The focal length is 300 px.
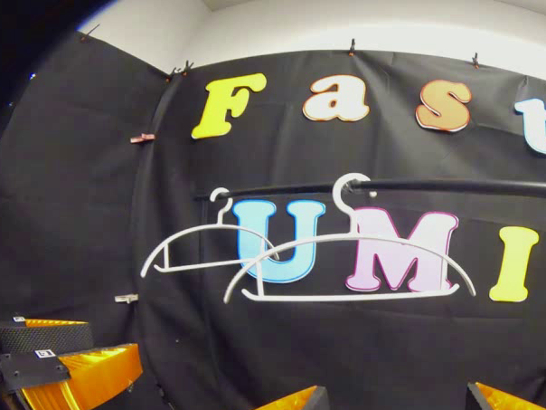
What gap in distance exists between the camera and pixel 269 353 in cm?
97.7

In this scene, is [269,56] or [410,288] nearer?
[410,288]

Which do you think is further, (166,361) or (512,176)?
(166,361)

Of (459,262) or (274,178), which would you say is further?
(274,178)

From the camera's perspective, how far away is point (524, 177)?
2.318 ft

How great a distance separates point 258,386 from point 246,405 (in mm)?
177

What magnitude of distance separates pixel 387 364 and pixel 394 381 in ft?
0.304

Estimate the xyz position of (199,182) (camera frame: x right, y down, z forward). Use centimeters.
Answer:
(-28.5, -10.3, 108.5)

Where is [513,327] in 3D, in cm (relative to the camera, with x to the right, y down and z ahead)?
(81.3, 47.3, 66.4)

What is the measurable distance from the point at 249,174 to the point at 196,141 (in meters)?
0.291

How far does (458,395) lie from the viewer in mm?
696

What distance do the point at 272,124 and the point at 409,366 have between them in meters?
1.082

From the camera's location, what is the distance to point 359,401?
832mm

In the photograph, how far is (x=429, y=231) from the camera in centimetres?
80.5

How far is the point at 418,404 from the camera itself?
748mm

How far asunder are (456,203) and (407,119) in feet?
1.173

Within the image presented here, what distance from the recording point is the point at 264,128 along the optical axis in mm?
1010

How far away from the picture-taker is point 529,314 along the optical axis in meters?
0.647

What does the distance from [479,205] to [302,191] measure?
675 mm

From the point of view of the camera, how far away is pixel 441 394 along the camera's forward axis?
0.723m

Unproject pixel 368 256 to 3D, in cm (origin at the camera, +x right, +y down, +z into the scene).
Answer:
(30.5, 18.8, 88.4)
